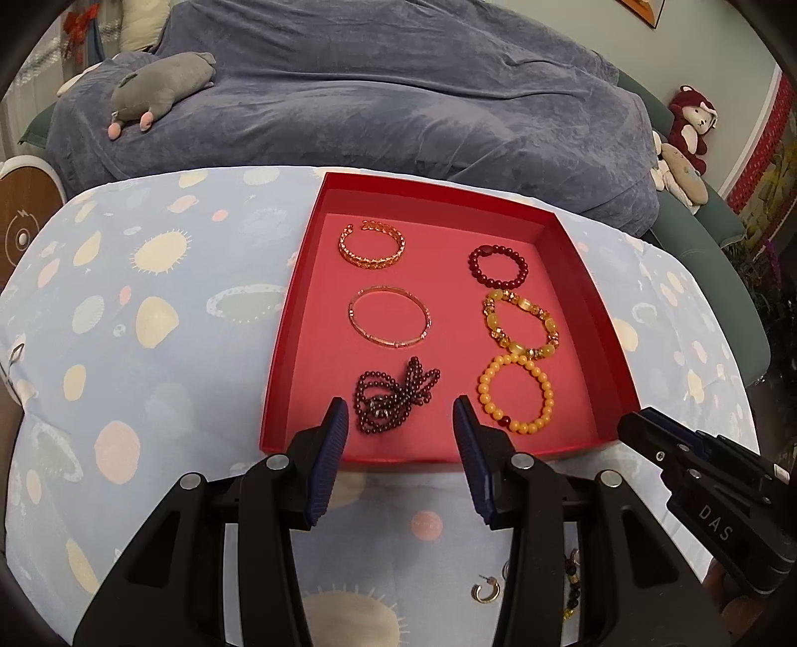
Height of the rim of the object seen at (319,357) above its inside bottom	0.044 metres
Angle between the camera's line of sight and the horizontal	54°
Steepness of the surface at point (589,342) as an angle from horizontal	89°
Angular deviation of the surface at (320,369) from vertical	90°
